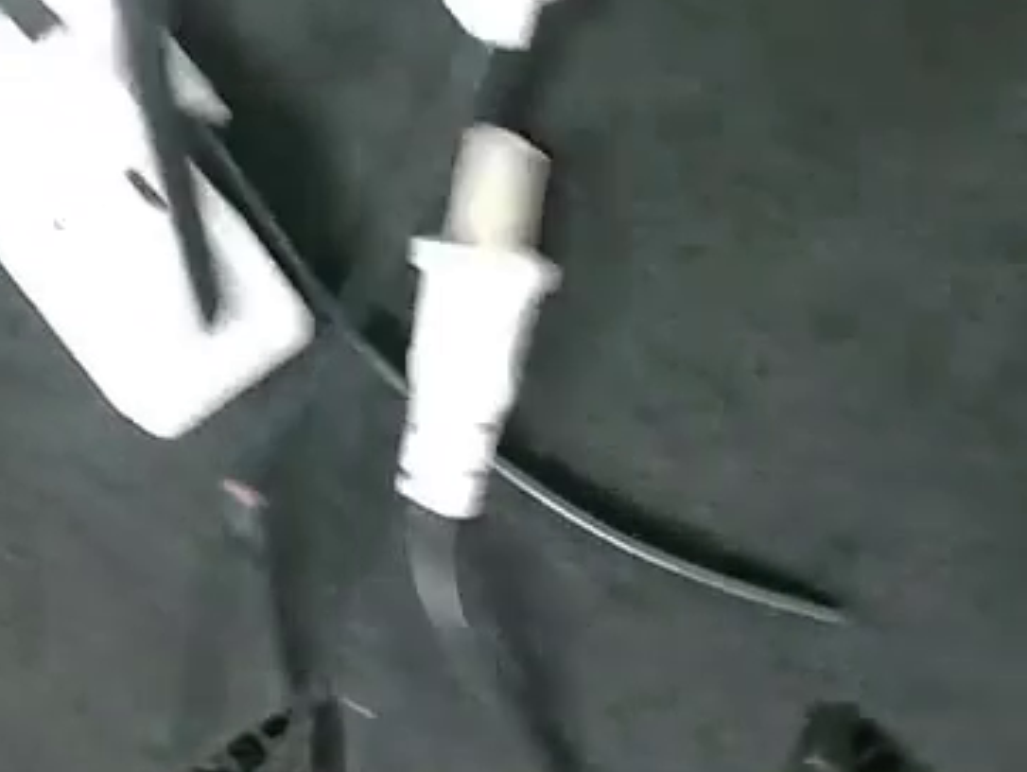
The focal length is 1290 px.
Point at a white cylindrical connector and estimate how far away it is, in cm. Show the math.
Location: (469, 356)
Edges: (407, 495), (525, 143)
Size in the image = sqrt((525 - 407)^2 + (495 - 143)^2) = 371 px
Physical size ≈ 5.6 cm
Distance = focal length * physical size / size in the image = 1290 * 5.6 / 371 = 19.5 cm
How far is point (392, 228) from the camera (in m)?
0.191
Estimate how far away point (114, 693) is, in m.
0.236
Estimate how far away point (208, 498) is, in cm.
21.6
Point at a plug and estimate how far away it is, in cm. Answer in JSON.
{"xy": [95, 228], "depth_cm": 18.1}
